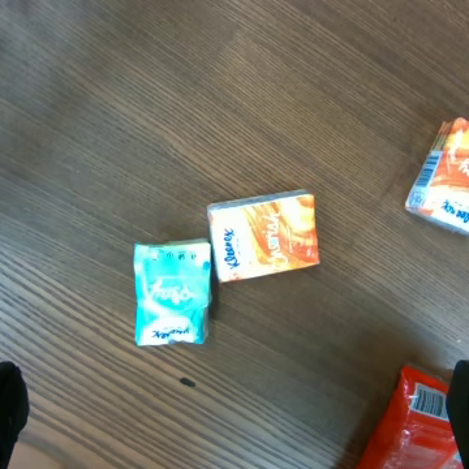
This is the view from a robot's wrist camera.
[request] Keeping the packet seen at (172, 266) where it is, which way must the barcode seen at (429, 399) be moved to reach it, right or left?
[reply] left
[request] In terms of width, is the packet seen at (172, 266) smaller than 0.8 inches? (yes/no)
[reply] no
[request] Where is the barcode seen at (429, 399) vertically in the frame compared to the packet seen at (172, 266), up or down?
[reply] down
